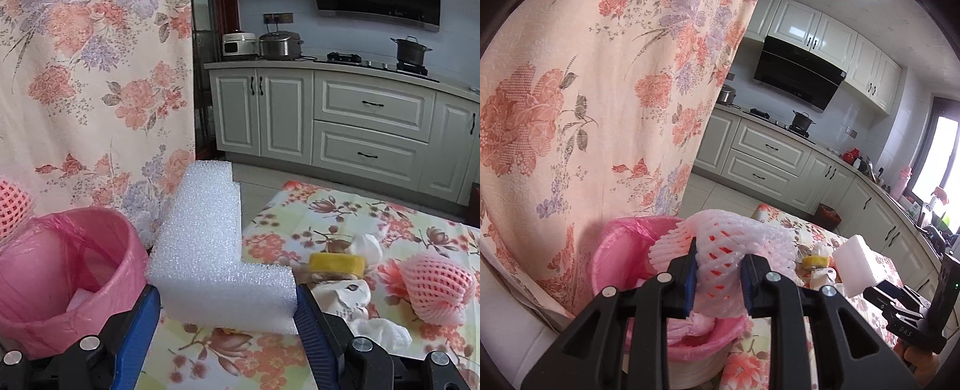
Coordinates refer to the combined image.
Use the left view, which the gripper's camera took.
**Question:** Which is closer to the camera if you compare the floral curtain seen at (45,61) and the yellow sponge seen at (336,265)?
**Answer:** yellow sponge

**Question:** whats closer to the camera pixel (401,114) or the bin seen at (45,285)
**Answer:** bin seen at (45,285)

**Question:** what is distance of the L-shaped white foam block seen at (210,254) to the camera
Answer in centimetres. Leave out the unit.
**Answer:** 11.2

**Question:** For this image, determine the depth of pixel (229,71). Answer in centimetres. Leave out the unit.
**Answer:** 178.2

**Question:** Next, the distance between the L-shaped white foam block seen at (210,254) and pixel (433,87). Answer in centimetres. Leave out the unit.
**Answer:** 162.5

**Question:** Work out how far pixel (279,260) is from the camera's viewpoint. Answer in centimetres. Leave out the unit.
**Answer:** 37.5

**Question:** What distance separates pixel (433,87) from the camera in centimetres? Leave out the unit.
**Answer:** 115.5

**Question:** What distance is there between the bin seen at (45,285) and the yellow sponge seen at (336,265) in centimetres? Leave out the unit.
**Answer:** 45.5

